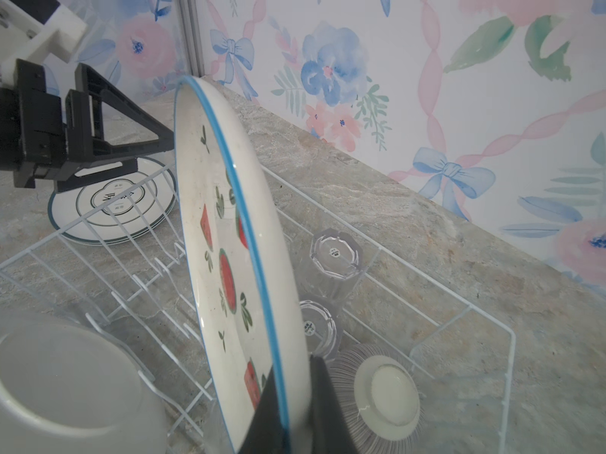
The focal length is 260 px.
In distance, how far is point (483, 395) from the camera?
348mm

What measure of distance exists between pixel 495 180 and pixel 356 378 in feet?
1.394

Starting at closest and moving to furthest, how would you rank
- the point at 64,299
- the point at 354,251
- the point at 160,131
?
1. the point at 160,131
2. the point at 354,251
3. the point at 64,299

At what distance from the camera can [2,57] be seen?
19.0 centimetres

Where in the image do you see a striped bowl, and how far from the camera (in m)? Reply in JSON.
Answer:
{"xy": [382, 396], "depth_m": 0.253}

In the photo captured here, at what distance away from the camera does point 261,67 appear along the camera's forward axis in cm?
60.9

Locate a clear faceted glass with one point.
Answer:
(334, 255)

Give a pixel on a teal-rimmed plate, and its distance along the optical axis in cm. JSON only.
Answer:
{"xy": [127, 215], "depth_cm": 40.4}

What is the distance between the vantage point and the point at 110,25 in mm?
518

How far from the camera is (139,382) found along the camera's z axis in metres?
0.236

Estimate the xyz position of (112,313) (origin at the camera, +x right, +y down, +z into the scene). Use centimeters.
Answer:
(-24.8, 10.6, 32.6)

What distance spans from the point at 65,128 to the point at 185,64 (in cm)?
64.3

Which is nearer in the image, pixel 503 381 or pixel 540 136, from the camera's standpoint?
pixel 503 381

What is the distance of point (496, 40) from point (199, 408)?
599 millimetres

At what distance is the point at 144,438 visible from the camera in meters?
0.206

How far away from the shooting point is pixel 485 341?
392 mm

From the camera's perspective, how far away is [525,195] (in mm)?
460

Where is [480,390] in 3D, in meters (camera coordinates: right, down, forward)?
(0.239, 0.207, 0.351)

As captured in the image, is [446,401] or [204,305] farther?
[446,401]

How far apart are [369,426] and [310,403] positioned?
231 mm
